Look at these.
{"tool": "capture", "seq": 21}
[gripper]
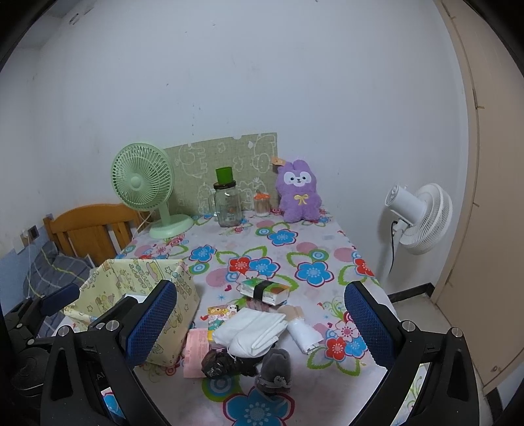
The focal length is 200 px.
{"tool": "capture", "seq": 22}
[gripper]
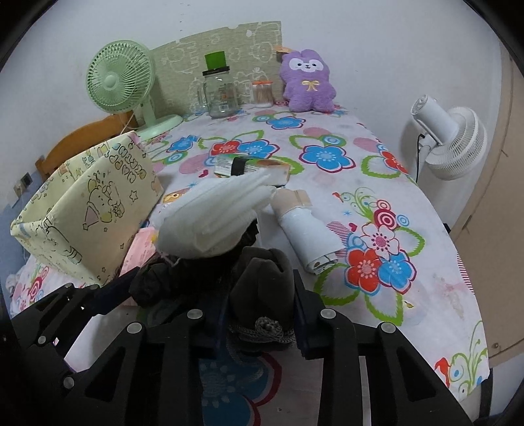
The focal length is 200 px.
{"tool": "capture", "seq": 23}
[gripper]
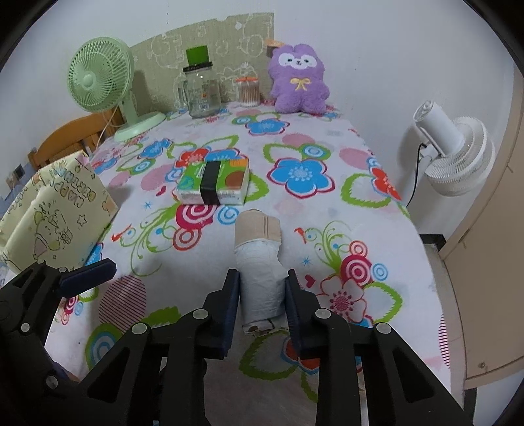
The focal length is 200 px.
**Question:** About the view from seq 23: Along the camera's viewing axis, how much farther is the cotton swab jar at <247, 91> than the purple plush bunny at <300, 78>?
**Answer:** 7.5 centimetres, approximately.

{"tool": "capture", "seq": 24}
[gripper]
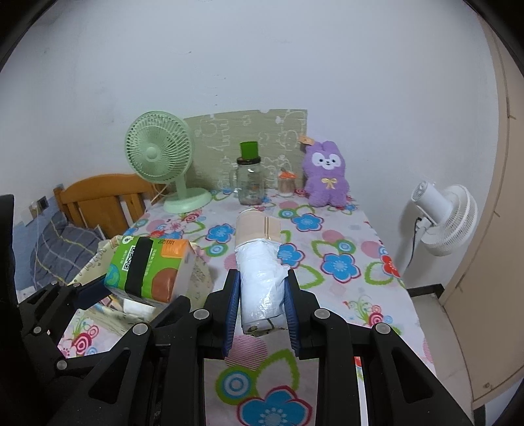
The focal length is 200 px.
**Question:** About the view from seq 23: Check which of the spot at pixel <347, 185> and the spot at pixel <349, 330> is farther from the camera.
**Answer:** The spot at pixel <347, 185> is the farther one.

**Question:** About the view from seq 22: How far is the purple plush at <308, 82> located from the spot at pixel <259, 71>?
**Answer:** It's about 19.0 centimetres.

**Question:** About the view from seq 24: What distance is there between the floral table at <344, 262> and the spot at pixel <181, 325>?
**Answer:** 36.5 centimetres or so.

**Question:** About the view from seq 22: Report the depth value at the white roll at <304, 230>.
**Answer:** Estimated at 15.9 centimetres.

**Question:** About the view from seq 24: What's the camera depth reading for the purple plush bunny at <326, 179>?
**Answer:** The camera is 55.8 centimetres from the purple plush bunny at <326, 179>.

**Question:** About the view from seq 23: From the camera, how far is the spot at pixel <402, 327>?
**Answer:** The camera is 11.0 centimetres from the spot at pixel <402, 327>.

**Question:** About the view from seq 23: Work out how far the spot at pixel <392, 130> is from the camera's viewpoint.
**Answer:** Its depth is about 52.2 centimetres.

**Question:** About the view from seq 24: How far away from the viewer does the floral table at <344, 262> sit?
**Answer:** 37.4 centimetres or so.

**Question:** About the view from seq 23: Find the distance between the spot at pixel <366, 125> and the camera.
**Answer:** It's 52.7 centimetres away.

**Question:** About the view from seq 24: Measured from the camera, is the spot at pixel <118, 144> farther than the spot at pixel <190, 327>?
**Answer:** yes

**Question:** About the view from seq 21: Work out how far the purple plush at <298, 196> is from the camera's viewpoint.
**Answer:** Maybe 62.1 centimetres.

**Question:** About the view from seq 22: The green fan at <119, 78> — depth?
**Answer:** About 30.1 centimetres.

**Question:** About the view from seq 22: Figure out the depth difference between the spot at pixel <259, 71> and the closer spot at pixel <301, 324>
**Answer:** Around 41.6 centimetres, I think.

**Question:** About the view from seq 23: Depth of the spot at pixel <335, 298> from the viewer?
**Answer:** Approximately 13.5 centimetres.

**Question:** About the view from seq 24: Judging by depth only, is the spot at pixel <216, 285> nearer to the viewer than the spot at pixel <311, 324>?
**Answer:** no

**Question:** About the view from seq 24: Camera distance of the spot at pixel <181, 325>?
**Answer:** Estimated at 7.0 centimetres.

